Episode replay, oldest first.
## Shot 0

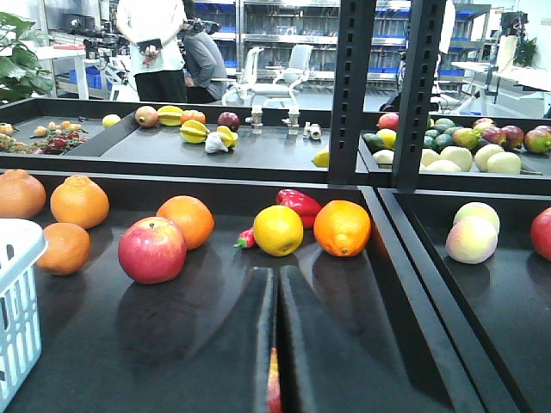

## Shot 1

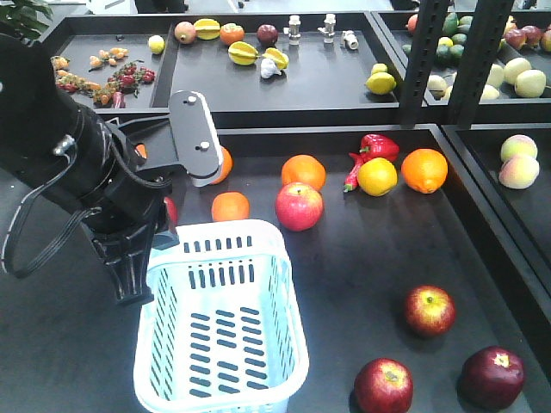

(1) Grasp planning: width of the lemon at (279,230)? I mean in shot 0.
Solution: roughly 8.2 centimeters
